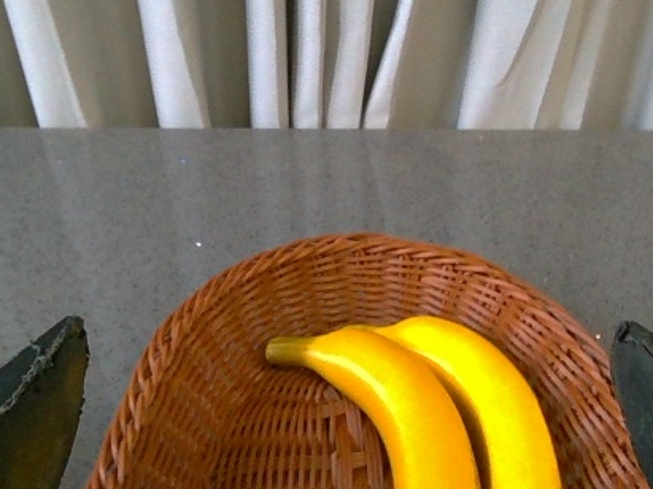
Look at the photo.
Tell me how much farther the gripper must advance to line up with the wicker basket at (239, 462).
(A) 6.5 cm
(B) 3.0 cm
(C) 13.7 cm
C
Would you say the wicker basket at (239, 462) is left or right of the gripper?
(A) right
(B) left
B
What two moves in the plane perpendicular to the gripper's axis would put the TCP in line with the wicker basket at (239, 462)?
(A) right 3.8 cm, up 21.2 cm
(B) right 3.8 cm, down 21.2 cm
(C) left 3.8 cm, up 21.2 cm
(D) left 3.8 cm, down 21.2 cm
D
